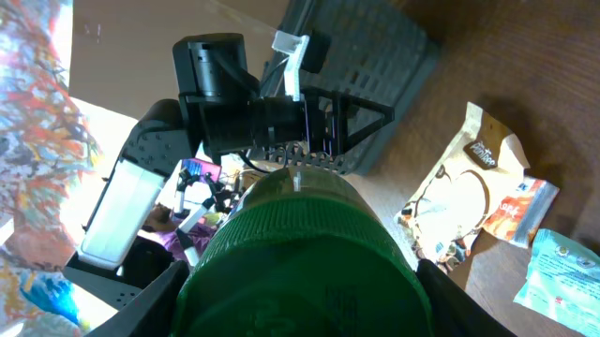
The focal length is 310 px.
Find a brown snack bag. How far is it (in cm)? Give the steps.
Location: (475, 174)
Endpoints: (420, 258), (505, 126)
Size in the image = √((505 - 420)² + (258 - 126)²) = 157 px
Actual size ≈ 21.4 cm
Distance = focal length × actual size / size in the image = 310 × 21.4 / 157 = 42.3 cm
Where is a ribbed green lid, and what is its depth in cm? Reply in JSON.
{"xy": [303, 272], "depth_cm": 7.3}
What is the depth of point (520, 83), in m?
0.409
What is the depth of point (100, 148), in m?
3.084
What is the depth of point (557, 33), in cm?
38.3
